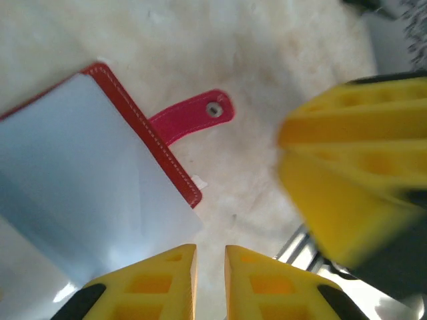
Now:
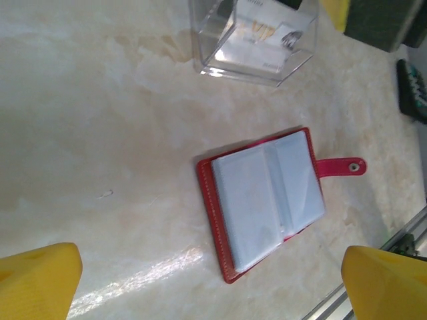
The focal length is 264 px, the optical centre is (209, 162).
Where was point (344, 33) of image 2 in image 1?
out of view
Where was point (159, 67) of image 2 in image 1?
out of view
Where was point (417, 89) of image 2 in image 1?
out of view
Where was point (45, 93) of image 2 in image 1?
out of view
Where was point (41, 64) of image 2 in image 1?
out of view
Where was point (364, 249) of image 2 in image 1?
on the gripper
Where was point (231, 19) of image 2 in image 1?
out of view
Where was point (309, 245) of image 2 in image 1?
[212, 221]
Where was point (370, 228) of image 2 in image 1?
hidden
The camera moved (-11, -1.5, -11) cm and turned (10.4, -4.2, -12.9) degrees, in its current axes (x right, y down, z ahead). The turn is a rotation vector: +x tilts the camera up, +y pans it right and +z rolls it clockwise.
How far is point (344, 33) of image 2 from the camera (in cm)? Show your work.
Same point in image 1: out of view, so can't triangulate
Depth ~ 16.8 cm
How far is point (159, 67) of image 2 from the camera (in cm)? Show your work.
Same point in image 1: out of view, so can't triangulate
Depth ~ 19.2 cm
